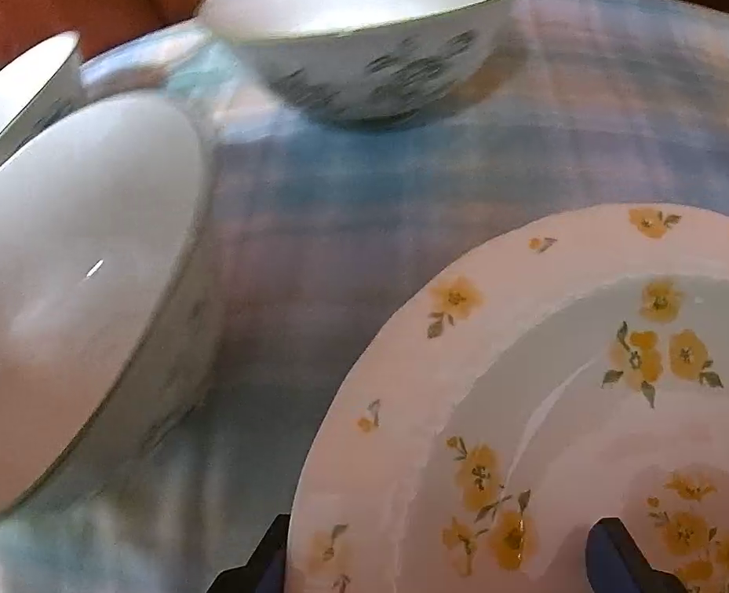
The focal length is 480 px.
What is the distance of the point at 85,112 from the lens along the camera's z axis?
129 millimetres

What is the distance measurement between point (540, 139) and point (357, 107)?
7.6 cm

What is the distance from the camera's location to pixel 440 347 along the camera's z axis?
109mm

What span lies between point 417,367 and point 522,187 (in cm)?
9.8

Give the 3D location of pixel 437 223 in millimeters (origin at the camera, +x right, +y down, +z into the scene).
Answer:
(25, -26, 167)

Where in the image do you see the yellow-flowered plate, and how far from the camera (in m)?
[598,411], 0.116 m

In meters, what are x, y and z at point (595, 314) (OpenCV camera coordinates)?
(0.058, 0.003, 0.112)

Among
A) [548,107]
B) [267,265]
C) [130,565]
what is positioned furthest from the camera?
[548,107]

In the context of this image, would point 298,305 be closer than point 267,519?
No

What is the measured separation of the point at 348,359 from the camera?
0.143m

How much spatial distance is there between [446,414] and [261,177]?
133 mm

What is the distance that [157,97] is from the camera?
11.9 cm

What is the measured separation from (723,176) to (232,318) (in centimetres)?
21.2

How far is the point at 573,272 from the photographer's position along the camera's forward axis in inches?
4.49

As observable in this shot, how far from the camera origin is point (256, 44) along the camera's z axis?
14.5 centimetres

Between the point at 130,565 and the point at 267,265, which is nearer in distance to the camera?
the point at 130,565

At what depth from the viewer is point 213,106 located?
0.230m

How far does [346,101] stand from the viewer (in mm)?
167

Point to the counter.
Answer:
(375, 225)
